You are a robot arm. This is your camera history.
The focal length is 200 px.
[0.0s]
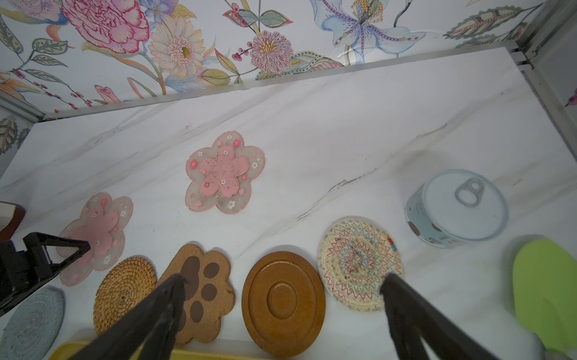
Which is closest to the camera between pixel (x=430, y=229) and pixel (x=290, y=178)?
Pixel (x=430, y=229).
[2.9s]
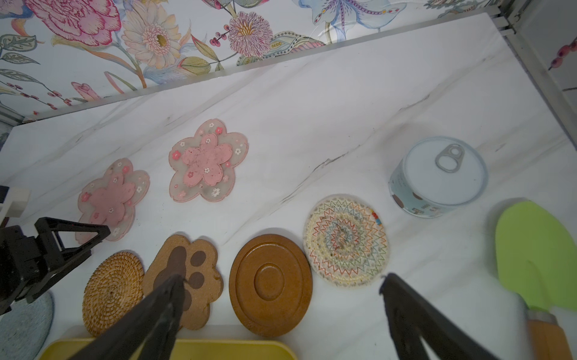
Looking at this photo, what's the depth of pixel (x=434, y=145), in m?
~0.219m.
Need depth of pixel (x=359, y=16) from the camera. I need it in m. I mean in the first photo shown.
~0.361m.
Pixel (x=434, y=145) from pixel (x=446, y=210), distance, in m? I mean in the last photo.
~0.064m.
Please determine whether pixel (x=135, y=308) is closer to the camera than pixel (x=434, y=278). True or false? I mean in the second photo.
True.
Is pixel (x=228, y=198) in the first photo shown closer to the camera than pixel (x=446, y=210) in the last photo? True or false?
False.
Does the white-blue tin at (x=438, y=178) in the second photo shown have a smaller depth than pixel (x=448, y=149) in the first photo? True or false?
True.
